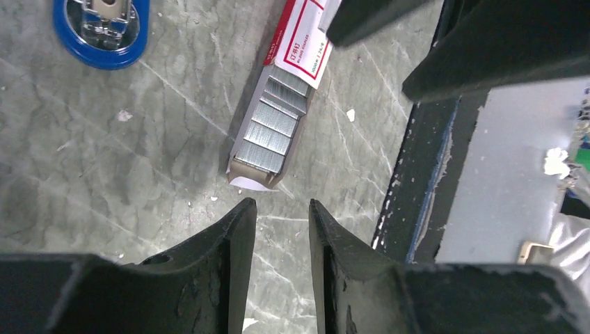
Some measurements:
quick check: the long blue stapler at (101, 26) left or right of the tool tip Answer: left
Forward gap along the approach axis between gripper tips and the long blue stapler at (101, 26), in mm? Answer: 47 mm
